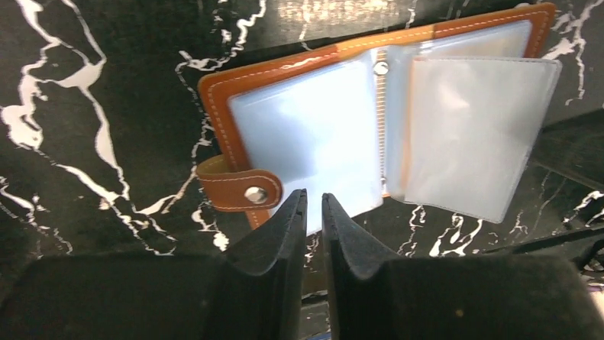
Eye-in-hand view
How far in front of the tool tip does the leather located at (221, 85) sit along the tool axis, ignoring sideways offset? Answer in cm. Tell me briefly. 2.3 cm forward.
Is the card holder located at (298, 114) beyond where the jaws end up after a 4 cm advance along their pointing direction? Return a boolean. False
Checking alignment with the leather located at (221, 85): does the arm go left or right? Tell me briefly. I'd say left.
